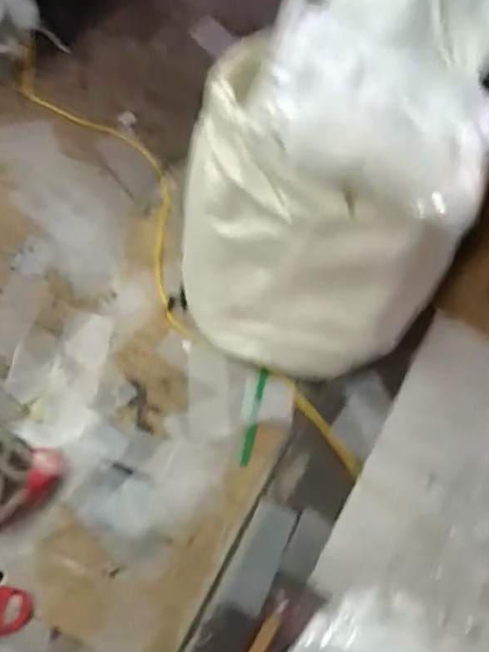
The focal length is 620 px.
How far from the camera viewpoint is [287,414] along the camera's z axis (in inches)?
61.04

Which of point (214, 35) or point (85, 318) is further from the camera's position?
point (214, 35)

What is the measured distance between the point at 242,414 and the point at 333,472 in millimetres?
266

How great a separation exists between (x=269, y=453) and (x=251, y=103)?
29.76 inches

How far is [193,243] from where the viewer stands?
154.5 cm

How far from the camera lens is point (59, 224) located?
5.560 feet

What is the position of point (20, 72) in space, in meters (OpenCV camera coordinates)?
(-0.633, -0.687, 1.814)

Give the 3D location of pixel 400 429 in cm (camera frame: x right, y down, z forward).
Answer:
(39.4, 27.7, 165.8)

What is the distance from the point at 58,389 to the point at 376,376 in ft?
2.587

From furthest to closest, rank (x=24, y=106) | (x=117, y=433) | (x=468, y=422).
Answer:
(x=24, y=106) → (x=468, y=422) → (x=117, y=433)

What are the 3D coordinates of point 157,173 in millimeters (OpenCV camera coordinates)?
(-252, -404, 1810)

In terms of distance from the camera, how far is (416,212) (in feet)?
4.508

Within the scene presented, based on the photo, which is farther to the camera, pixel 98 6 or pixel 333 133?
pixel 98 6

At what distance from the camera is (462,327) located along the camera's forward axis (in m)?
1.751

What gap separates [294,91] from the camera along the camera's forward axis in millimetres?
1367

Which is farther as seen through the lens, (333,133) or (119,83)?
(119,83)

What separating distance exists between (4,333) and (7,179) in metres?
0.445

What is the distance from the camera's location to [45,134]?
1795mm

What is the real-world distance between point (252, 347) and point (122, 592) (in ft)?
2.273

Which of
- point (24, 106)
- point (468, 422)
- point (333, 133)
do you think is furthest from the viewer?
point (24, 106)

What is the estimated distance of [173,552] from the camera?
1.381 meters

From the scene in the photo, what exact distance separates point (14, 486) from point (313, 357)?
88.5 cm

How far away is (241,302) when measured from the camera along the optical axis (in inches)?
62.17
